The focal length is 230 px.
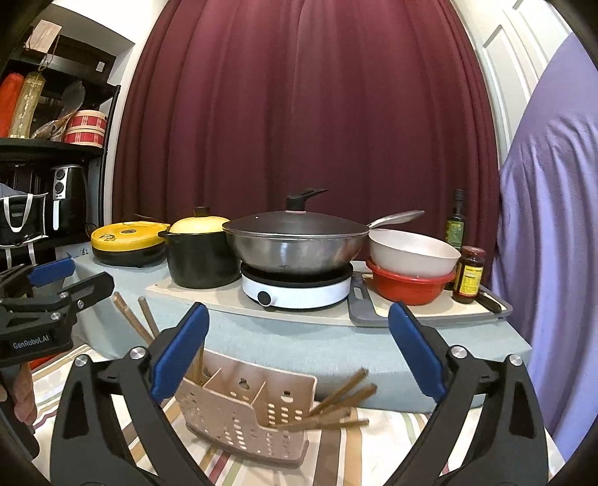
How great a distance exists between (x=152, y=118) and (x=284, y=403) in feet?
4.178

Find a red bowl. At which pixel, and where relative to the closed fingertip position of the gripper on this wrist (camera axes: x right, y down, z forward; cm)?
(407, 287), offset (22.2, 5.8, 29.9)

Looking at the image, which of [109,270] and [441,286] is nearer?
[441,286]

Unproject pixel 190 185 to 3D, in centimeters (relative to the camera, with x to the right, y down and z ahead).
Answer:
(-47.9, -24.9, 92.2)

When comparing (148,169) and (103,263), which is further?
(148,169)

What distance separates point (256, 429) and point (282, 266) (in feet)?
0.928

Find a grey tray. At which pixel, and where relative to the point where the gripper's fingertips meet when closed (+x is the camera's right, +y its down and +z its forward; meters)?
(358,313), offset (0.117, 0.106, 0.300)

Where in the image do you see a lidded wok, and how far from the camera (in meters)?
[295, 243], 0.390 meters

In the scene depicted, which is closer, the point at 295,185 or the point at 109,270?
the point at 109,270

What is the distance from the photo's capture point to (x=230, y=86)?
2.699ft

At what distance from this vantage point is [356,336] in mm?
397

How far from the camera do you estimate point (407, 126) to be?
73.7cm

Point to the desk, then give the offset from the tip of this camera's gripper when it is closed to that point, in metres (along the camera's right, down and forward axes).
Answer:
(336,347), offset (0.066, 0.153, 0.249)

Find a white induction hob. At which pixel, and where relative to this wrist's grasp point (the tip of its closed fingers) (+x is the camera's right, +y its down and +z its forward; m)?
(295, 287), offset (-0.008, 0.049, 0.294)

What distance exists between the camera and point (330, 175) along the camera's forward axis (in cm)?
82.0

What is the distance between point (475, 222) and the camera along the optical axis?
23.58 inches

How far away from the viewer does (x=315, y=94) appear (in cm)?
75.4

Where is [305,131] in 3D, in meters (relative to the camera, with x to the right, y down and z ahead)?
(0.026, -0.411, 0.795)

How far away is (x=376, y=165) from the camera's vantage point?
795 mm

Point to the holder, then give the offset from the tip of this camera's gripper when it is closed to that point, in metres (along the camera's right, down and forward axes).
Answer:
[246, 411], offset (-0.054, 0.137, 0.054)

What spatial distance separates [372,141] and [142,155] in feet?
3.522

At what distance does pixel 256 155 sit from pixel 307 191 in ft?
1.372

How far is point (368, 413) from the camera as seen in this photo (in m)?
0.310
